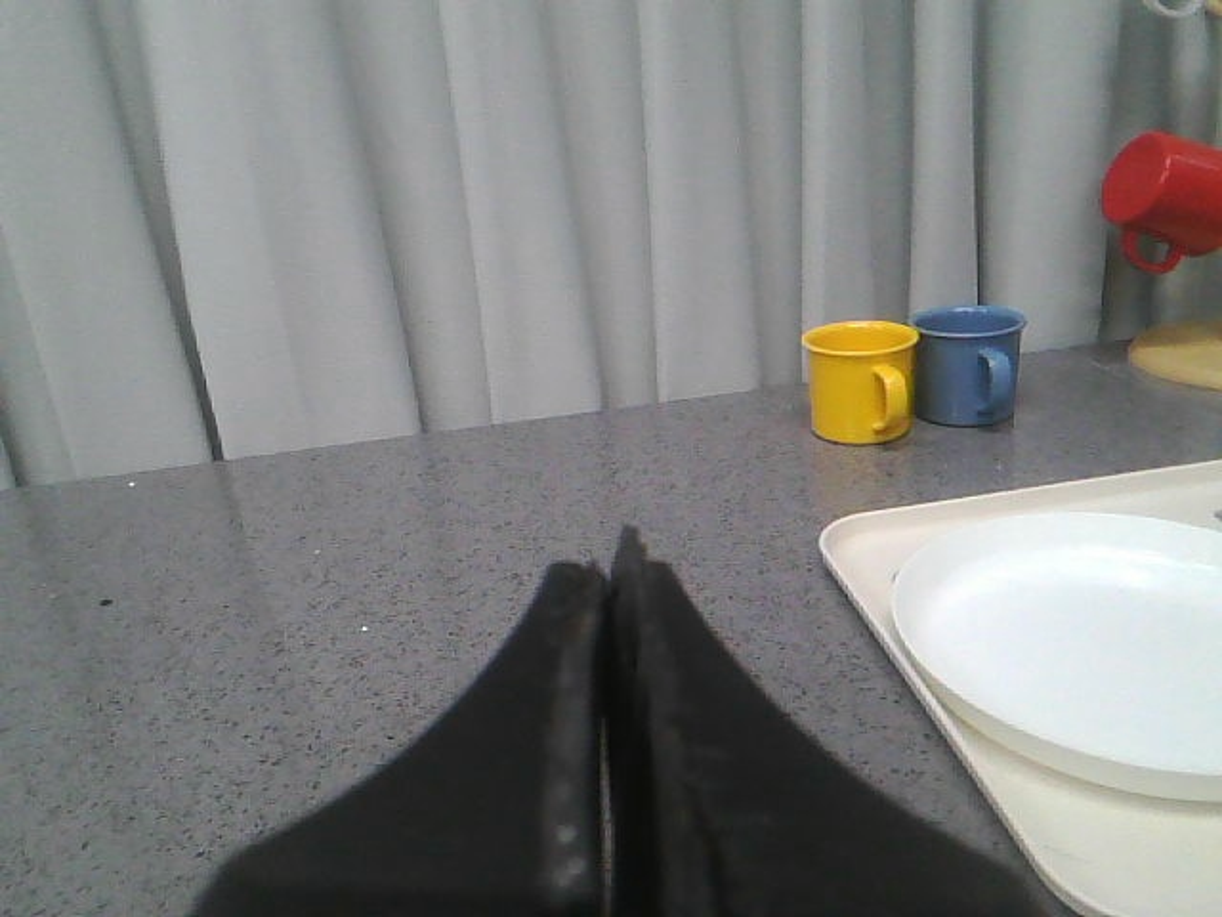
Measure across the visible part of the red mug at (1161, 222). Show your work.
True span: about 10.2 cm
Endpoints: (1161, 132), (1161, 272)
Apparent span = 272 - 132 = 140 px
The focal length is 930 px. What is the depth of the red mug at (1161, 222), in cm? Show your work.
Depth = focal length * true span / apparent span = 930 * 10.2 / 140 = 67.8 cm
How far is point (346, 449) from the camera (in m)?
0.741
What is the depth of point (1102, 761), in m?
0.321
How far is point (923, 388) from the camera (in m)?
0.676
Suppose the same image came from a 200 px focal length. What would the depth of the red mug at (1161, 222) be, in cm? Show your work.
Depth = focal length * true span / apparent span = 200 * 10.2 / 140 = 14.6 cm
